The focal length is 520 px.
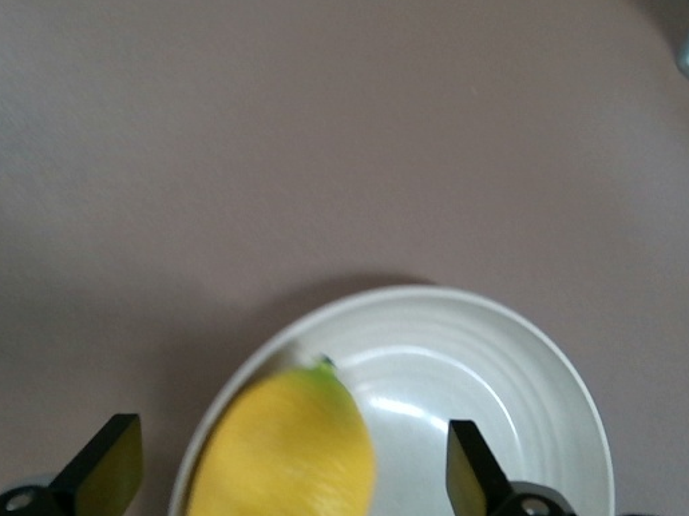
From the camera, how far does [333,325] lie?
0.217 metres

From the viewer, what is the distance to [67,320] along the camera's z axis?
0.661ft

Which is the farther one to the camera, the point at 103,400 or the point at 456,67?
the point at 456,67

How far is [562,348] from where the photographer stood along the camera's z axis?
0.271 meters

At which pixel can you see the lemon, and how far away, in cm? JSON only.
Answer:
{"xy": [285, 469], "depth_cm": 16.0}

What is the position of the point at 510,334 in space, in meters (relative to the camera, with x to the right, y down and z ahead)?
(0.075, 0.035, 0.238)

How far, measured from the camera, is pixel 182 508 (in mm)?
191

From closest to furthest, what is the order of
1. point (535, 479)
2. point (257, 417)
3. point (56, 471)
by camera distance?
point (257, 417)
point (56, 471)
point (535, 479)

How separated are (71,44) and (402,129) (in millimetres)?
145

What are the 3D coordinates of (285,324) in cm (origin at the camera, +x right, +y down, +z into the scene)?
(-2.6, 2.9, 22.8)

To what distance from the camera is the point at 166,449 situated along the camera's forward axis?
0.213m

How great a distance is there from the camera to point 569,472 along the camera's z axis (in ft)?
0.813

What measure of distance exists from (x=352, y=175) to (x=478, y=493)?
0.496 feet

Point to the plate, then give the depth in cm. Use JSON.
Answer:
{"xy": [511, 377], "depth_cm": 24.5}

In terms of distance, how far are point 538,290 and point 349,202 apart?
0.109 meters

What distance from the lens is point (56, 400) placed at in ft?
0.657

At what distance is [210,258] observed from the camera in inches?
8.59

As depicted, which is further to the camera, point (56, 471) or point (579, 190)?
point (579, 190)

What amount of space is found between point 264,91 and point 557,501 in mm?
188
